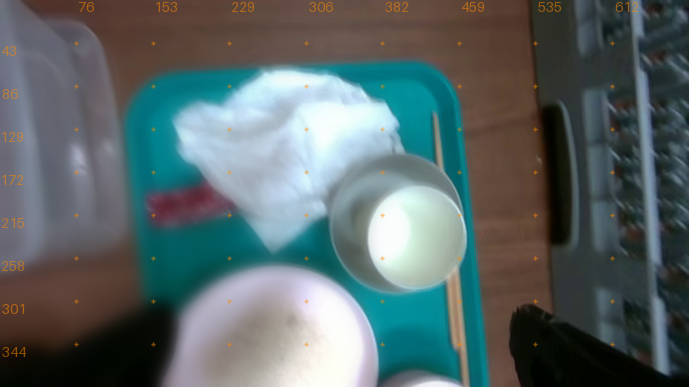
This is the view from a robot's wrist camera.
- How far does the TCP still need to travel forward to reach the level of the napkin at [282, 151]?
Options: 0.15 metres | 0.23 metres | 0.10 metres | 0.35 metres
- 0.23 metres
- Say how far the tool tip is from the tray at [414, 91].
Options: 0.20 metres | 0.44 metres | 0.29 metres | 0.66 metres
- 0.29 metres
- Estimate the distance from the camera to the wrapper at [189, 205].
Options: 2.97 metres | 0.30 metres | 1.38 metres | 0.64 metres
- 0.30 metres
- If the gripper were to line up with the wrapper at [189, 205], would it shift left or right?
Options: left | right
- left
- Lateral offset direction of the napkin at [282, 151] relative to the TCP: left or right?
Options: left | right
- left
